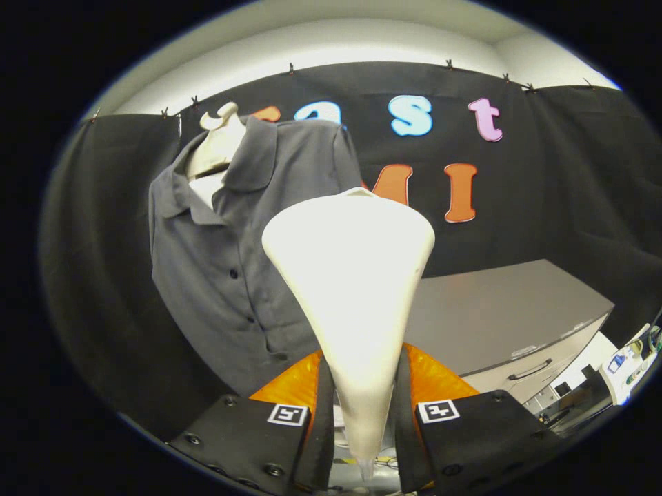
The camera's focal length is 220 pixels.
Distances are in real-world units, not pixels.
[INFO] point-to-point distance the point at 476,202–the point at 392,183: 401 mm.
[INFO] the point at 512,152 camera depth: 681 mm.
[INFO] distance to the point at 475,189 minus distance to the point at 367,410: 684 mm.
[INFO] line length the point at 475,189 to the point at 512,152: 336 mm.
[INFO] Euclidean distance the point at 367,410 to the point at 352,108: 965 mm.
